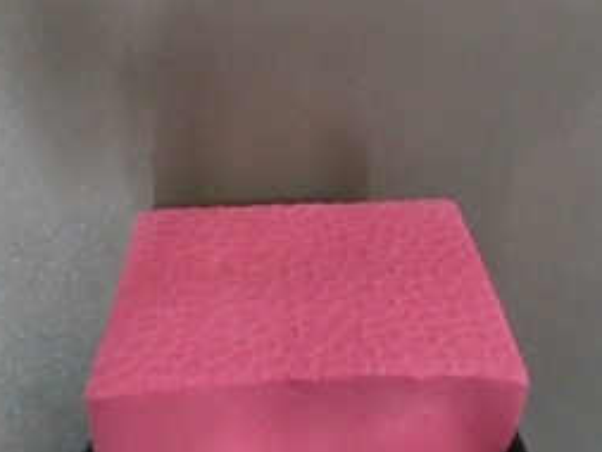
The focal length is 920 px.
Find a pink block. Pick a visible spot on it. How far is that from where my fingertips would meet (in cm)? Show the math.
Where the fingertips would meet: pixel (311, 429), depth ≈ 16.4 cm
Pink block: pixel (305, 388), depth ≈ 11.5 cm
Forward = object depth - fingertip depth = 11.5 - 16.4 = -4.9 cm
Right of the fingertips ≈ 0.2 cm
Down from the fingertips ≈ -2.3 cm
Total distance = √(forward² + right² + down²) = √((-4.9)² + 0.2² + (-2.3)²) = 5.4 cm
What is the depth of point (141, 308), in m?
0.131
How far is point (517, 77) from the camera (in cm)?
18.6
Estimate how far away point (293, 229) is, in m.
0.155
